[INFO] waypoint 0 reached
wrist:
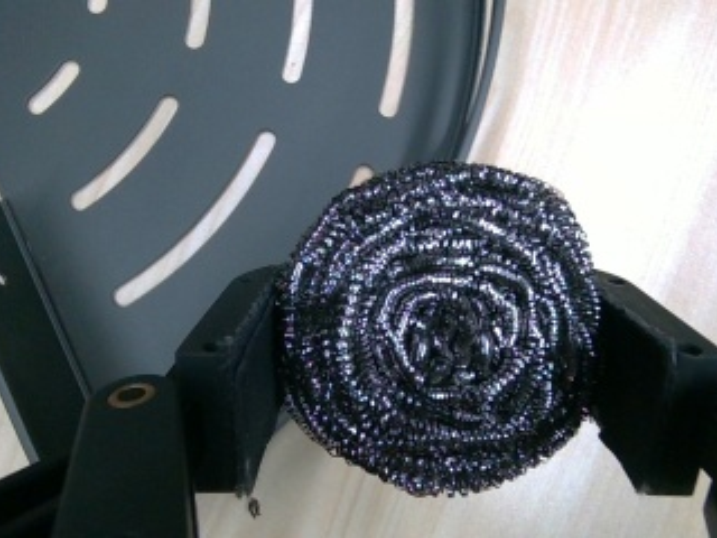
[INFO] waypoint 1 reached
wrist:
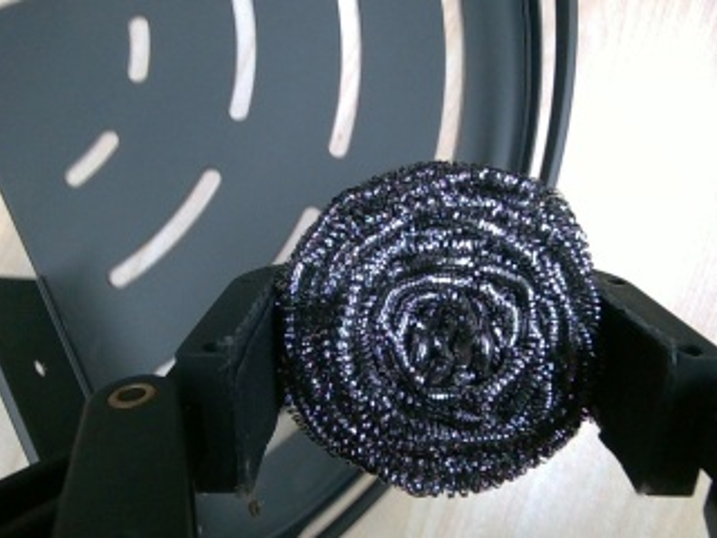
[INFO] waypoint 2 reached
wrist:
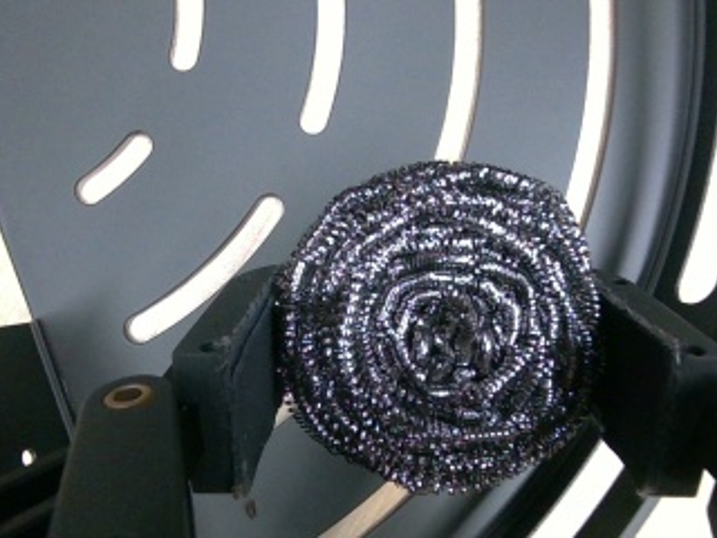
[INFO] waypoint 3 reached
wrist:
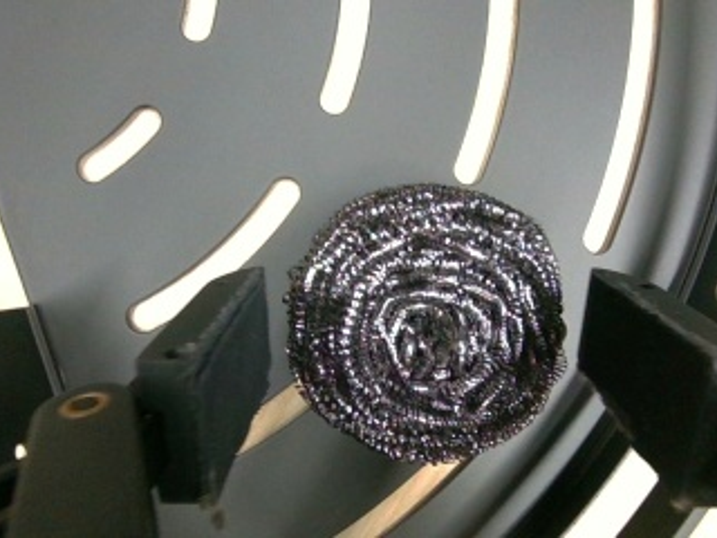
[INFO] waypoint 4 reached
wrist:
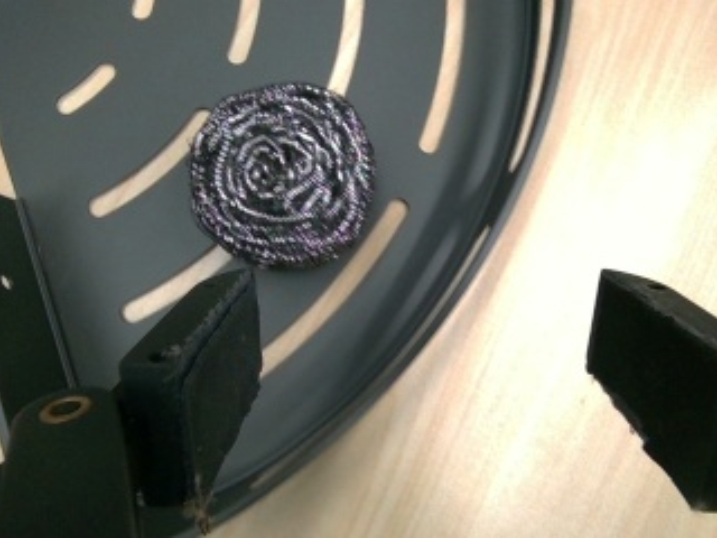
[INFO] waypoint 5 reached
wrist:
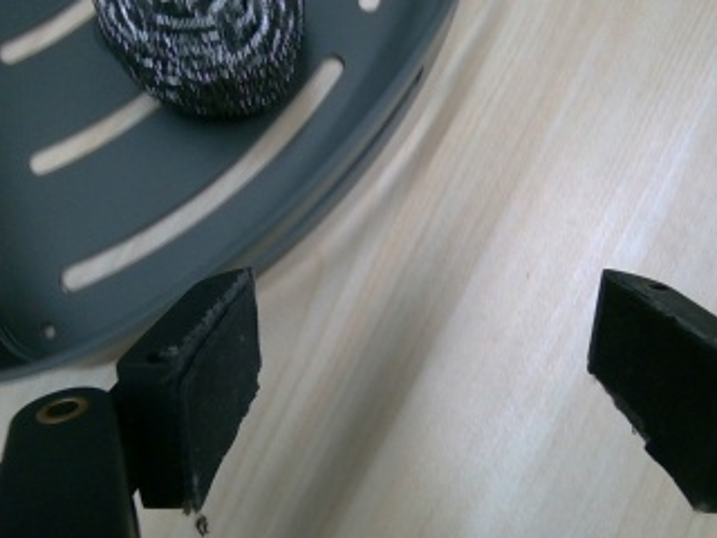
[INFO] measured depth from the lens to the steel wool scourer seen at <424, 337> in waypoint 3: 10 centimeters
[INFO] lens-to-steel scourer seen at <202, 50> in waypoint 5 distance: 13 centimeters
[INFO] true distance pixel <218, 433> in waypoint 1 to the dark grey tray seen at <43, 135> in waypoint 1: 17 centimeters
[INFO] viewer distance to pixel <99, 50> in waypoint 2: 14 centimeters
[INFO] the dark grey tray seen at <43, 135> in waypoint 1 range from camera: 19 centimeters
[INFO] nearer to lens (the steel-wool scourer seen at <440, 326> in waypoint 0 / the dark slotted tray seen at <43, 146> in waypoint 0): the steel-wool scourer
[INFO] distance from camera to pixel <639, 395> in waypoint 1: 7 centimeters
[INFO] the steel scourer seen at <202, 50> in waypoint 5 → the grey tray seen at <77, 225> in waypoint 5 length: 7 centimeters
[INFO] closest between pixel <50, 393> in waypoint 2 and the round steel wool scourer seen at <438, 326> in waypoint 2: the round steel wool scourer seen at <438, 326> in waypoint 2
